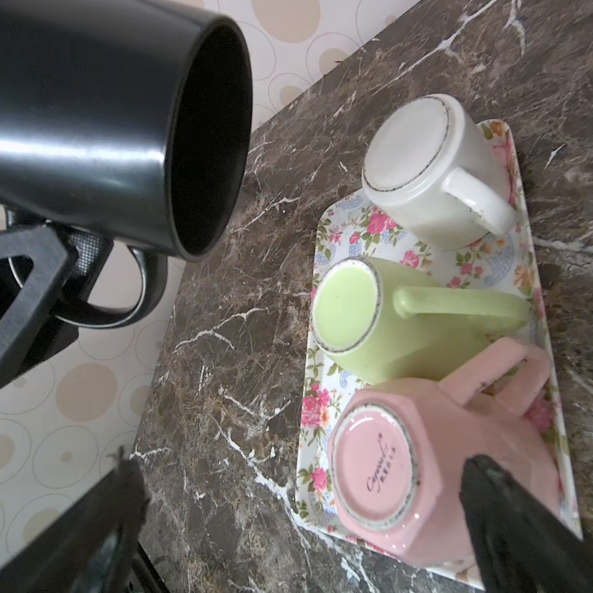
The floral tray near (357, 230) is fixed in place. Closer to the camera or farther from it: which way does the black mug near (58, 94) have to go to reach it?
Farther.
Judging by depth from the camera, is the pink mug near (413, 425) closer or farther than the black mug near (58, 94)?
Farther.
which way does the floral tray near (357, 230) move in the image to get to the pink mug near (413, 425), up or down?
Down.
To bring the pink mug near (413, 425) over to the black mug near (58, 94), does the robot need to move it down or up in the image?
Up.
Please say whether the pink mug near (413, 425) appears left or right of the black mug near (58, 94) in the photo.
Right.
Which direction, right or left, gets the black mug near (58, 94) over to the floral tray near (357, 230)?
Right.
